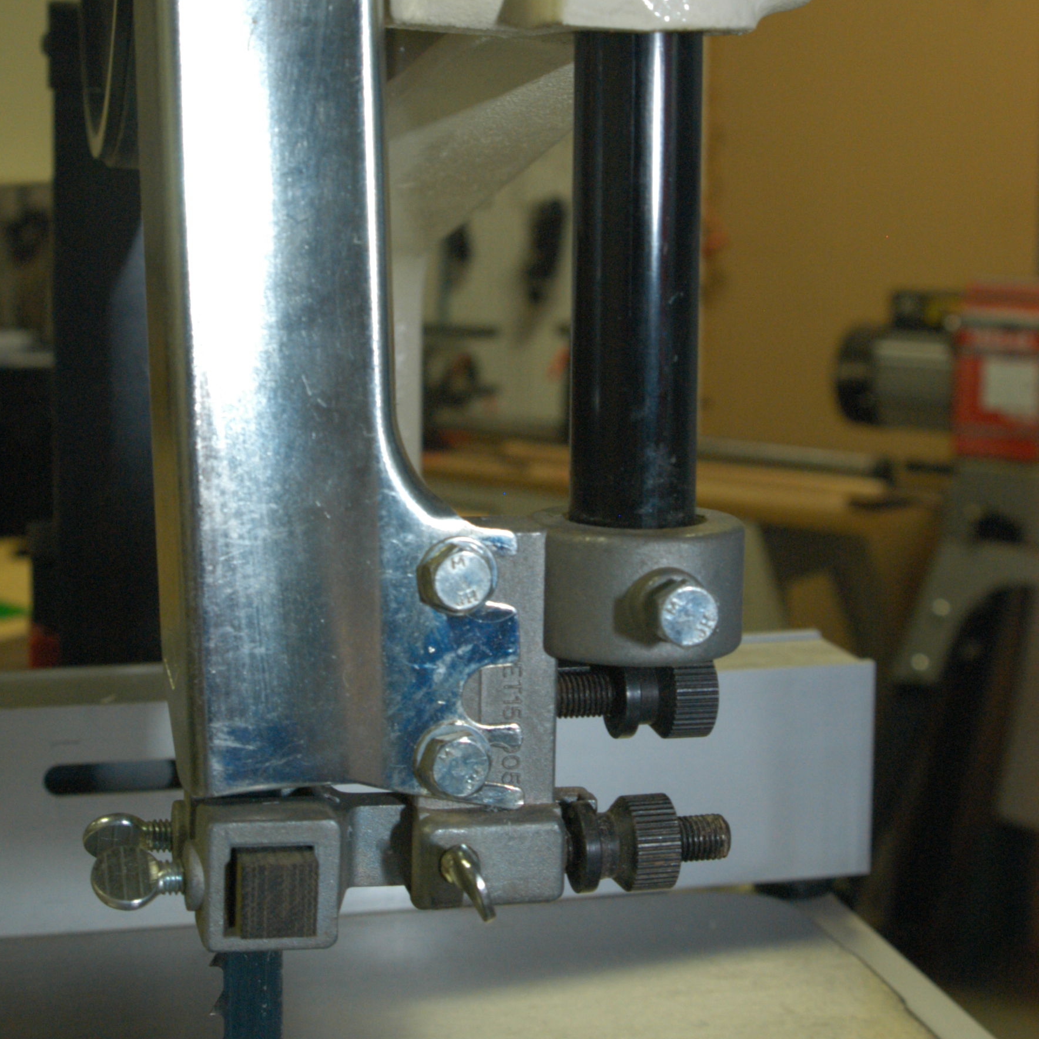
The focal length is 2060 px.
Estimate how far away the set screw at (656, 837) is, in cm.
37.0
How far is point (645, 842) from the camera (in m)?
0.361
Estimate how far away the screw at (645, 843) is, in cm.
37.0
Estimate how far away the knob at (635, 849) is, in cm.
37.0
